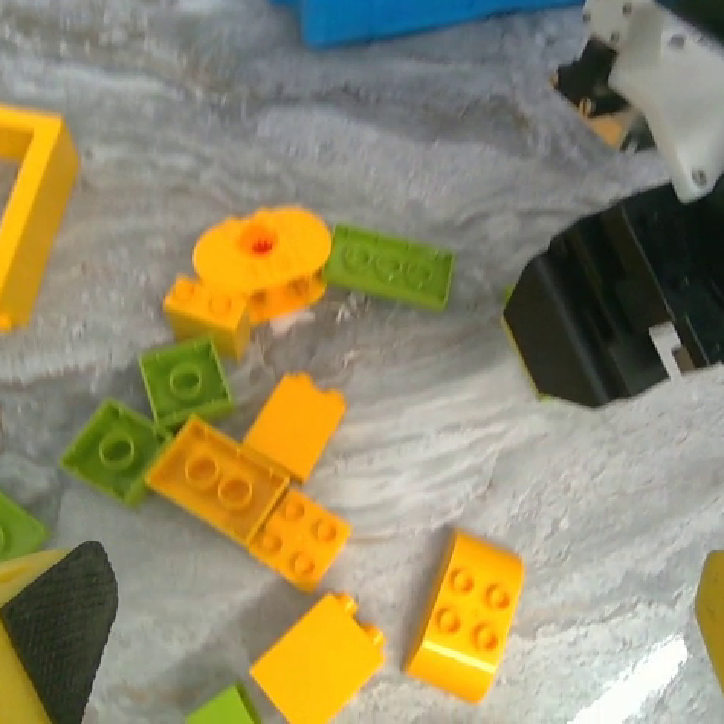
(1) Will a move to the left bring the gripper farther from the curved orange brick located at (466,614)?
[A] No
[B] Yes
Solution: B
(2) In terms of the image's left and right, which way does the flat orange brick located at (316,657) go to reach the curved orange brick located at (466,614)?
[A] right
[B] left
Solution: A
